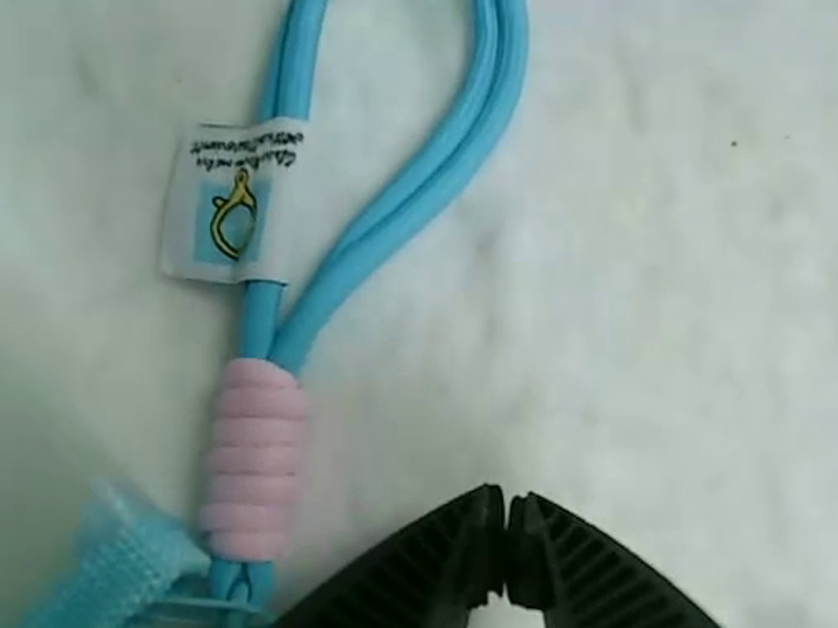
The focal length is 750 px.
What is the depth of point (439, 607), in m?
0.103
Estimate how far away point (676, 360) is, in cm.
16.4
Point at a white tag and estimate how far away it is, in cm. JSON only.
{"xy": [229, 222], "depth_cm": 16.2}
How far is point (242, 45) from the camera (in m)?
0.169
